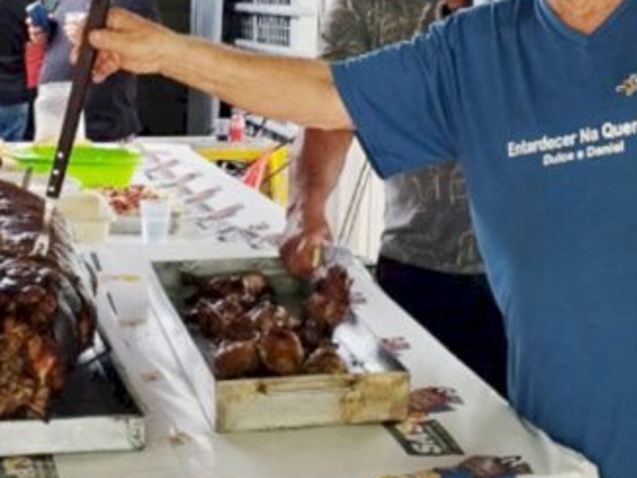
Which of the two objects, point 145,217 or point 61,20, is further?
point 61,20

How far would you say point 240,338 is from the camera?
2256mm

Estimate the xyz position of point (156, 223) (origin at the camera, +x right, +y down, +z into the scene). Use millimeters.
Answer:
(-475, -46, 3832)

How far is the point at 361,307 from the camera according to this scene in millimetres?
2968

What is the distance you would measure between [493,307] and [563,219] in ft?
3.96

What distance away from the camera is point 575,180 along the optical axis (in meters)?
2.21

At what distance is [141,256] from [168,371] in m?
1.05

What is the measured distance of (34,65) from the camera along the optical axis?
863cm

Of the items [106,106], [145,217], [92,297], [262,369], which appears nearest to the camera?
[262,369]

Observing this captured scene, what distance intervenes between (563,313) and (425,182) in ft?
3.92

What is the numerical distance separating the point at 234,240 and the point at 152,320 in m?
1.00

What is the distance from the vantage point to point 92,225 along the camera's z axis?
148 inches

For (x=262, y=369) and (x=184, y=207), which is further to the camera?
(x=184, y=207)

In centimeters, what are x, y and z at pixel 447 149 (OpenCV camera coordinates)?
(24, -17, 251)

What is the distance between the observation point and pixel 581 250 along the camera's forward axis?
2209mm

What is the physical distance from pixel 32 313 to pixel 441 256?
1.53 meters

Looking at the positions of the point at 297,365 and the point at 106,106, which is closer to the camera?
the point at 297,365

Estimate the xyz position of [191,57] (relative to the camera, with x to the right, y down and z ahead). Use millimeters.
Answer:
(-246, -352, 2524)

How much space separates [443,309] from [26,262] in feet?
4.41

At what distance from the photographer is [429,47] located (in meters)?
2.46

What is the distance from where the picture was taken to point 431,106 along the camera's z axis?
2.45 metres

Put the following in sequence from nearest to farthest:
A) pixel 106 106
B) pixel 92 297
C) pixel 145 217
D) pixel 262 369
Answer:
pixel 262 369 < pixel 92 297 < pixel 145 217 < pixel 106 106

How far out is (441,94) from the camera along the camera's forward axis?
96.0 inches
